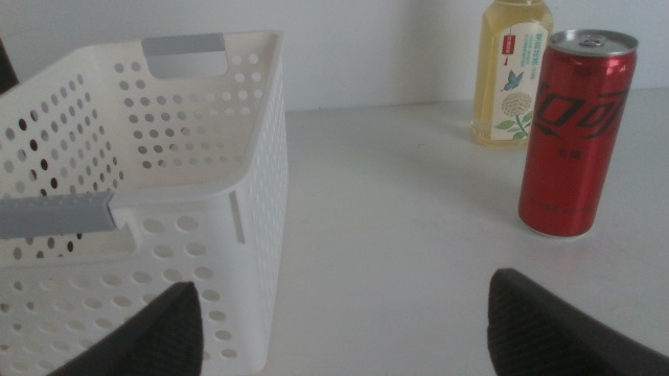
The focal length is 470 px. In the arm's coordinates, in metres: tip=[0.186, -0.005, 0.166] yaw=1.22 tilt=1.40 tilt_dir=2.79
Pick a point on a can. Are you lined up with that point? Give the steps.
Can: pixel (570, 132)
Spot straight below the gripper: below the image
Gap right in the image: about 0.154 m
Gap up in the image: about 0.204 m
Image right, in the arm's axes = (cos(yaw), sin(yaw)) = (cos(1.22), sin(1.22)) = (0.344, 0.939)
Image up, in the arm's axes = (-sin(yaw), cos(yaw)) = (-0.939, 0.344)
Move = gap right * image right + gap up * image up = 0.154 * (0.344, 0.939) + 0.204 * (-0.939, 0.344) = (-0.139, 0.215) m
Goal = tip + move = (0.186, -0.005) + (-0.139, 0.215) = (0.047, 0.210) m
Distance to move = sqrt((-0.139)^2 + 0.215^2) = 0.256 m
Lined up (within 0.02 m)? 0.256 >= 0.02, so no
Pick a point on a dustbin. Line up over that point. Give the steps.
Dustbin: pixel (157, 179)
Spot straight below the gripper: below the image
Gap right in the image: about -0.185 m
Gap up in the image: about 0.333 m
Image right, in the arm's axes = (cos(yaw), sin(yaw)) = (cos(1.22), sin(1.22)) = (0.344, 0.939)
Image up, in the arm's axes = (-sin(yaw), cos(yaw)) = (-0.939, 0.344)
Move = gap right * image right + gap up * image up = -0.185 * (0.344, 0.939) + 0.333 * (-0.939, 0.344) = (-0.376, -0.059) m
Goal = tip + move = (0.186, -0.005) + (-0.376, -0.059) = (-0.190, -0.064) m
Distance to move = sqrt((-0.376)^2 + (-0.059)^2) = 0.381 m
Already lined up (within 0.02 m)? 0.381 >= 0.02, so no
